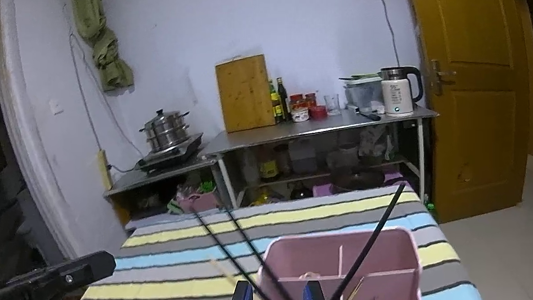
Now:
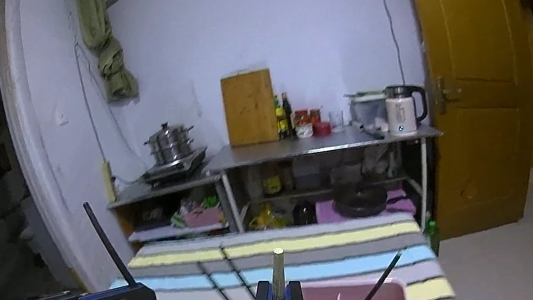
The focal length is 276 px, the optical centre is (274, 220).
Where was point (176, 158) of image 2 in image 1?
[171, 144]
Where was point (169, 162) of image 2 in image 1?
[164, 148]
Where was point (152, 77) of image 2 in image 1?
[146, 65]
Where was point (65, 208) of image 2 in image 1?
[62, 199]
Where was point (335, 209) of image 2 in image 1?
[332, 191]
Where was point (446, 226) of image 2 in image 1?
[444, 209]
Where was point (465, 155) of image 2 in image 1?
[462, 137]
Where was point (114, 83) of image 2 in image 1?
[108, 73]
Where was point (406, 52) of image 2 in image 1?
[401, 37]
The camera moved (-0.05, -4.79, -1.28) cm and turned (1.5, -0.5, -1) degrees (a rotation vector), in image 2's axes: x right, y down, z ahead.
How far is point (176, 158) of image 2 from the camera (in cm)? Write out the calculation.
Same point in image 1: (171, 144)
Lens distortion: too large to triangulate
Depth ≈ 143.7 cm
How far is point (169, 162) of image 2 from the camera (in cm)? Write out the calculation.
Same point in image 1: (164, 148)
Lens distortion: too large to triangulate
Depth ≈ 143.4 cm
